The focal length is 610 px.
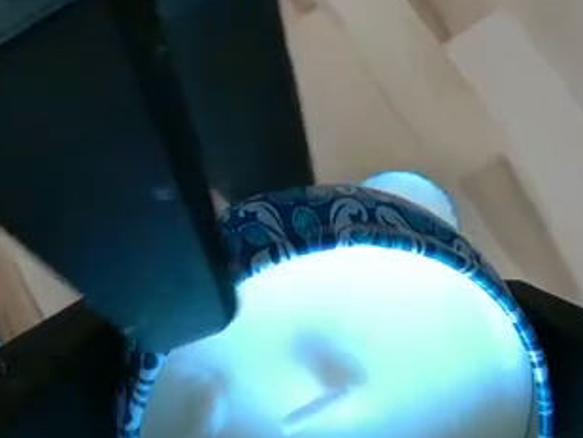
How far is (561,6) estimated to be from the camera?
0.349 m

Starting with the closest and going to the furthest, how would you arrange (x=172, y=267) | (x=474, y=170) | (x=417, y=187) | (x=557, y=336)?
(x=172, y=267) < (x=557, y=336) < (x=417, y=187) < (x=474, y=170)

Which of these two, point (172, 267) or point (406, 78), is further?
point (406, 78)

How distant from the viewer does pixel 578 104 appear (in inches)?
13.34

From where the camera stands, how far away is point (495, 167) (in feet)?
1.095

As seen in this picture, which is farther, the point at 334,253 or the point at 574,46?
the point at 574,46

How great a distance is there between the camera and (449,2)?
0.352 metres

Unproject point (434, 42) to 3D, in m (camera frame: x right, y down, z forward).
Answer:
(0.081, -0.099, 0.347)

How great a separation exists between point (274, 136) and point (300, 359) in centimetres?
4.6

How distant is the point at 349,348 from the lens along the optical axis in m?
0.089

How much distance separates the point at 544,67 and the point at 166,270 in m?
0.330

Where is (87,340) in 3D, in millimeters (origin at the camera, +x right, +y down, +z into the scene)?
(-27, 16, 79)

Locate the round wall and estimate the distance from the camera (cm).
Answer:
[138, 420], 8.1 cm

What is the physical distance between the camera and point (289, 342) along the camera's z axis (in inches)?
3.43

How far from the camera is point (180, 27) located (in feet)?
0.392

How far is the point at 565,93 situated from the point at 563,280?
0.103m

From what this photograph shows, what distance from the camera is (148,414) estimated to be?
8.4cm

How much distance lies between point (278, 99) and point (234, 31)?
1.6 cm
